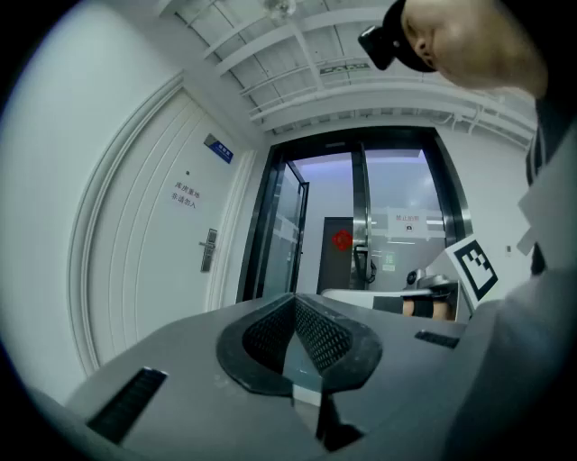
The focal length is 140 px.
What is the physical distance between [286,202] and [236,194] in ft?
2.170

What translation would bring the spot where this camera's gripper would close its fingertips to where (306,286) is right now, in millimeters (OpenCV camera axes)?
(449, 1515, 3373)

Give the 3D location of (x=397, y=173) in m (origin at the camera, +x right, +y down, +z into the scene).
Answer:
(1.003, -0.517, 1.017)

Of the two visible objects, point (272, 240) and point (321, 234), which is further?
point (321, 234)

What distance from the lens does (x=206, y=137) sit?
82.1cm

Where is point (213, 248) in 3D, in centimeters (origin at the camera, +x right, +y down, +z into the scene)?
(-57.6, 14.7, 94.9)

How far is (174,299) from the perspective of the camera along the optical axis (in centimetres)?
65.2

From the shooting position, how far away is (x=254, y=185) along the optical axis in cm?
132.5

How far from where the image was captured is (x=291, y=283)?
67.83 inches

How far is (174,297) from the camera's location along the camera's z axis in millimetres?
654

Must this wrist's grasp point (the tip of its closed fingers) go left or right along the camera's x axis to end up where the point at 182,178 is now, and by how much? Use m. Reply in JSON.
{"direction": "left", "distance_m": 0.690}

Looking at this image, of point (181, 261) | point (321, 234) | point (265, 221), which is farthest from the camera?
point (321, 234)

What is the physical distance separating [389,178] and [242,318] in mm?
1435

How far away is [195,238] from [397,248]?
4.800 ft

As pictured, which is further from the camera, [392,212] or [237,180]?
[237,180]

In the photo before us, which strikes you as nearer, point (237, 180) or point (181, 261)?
point (181, 261)

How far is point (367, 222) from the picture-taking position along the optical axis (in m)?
0.903

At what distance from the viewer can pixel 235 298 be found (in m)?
1.088

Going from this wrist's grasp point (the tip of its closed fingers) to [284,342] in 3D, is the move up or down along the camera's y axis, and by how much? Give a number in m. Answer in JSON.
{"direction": "down", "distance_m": 0.034}

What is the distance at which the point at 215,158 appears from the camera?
0.925 meters

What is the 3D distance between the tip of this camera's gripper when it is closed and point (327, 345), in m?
0.050

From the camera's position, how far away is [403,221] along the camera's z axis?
2.952 ft

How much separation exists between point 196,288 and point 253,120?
1653 millimetres

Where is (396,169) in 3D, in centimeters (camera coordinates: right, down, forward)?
(100.9, -55.9, 102.7)

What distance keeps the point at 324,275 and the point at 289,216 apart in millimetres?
2424

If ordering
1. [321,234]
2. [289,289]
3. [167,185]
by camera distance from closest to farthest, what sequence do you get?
[167,185]
[289,289]
[321,234]

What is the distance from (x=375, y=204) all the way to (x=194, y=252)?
142.7 centimetres
